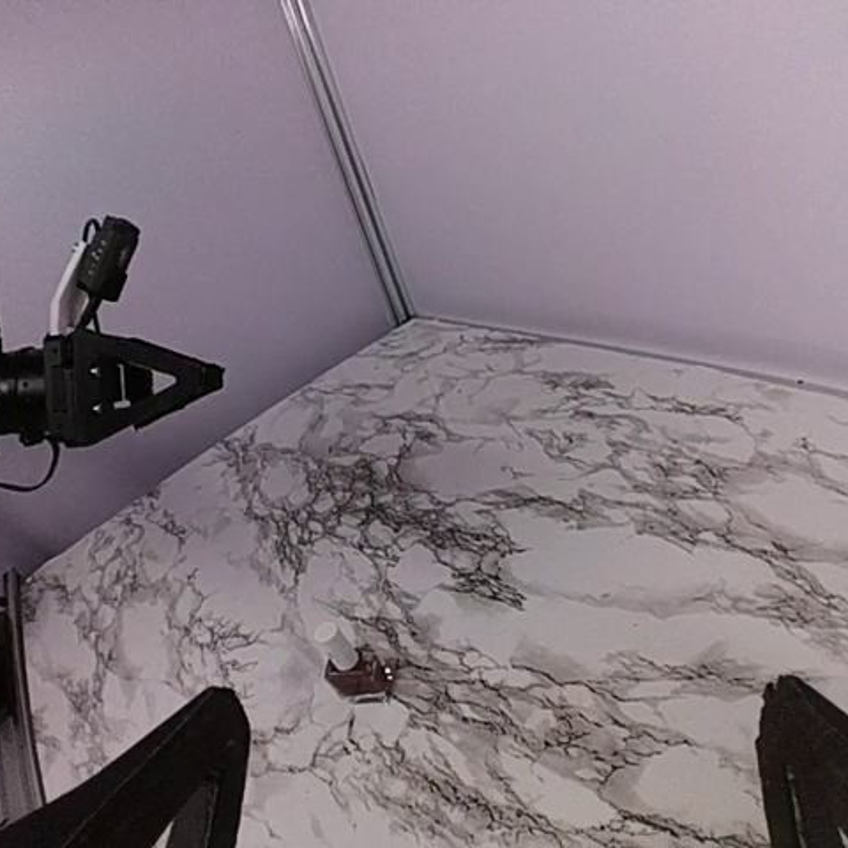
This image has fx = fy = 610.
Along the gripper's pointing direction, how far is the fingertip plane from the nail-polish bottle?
18.0 cm

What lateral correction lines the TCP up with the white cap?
Left by 9.9 cm

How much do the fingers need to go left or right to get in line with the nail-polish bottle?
Left by 8.5 cm

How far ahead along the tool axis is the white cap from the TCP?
18.5 cm

